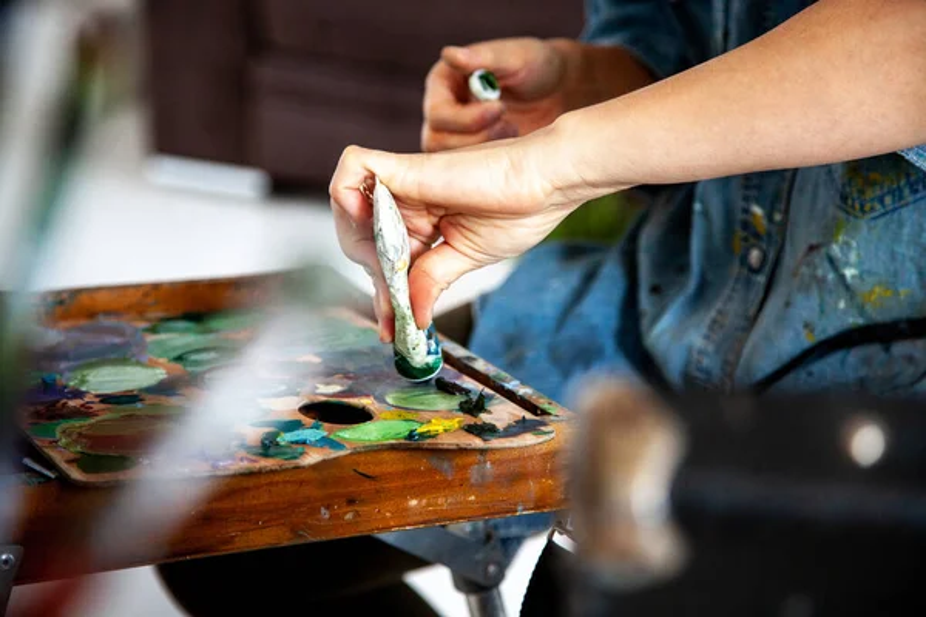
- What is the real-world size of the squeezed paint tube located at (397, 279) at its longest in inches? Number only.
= 4.9
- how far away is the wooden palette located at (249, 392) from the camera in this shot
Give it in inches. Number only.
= 47.6
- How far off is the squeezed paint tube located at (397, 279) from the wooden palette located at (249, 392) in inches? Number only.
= 4.6
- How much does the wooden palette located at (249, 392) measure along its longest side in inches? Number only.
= 12.7
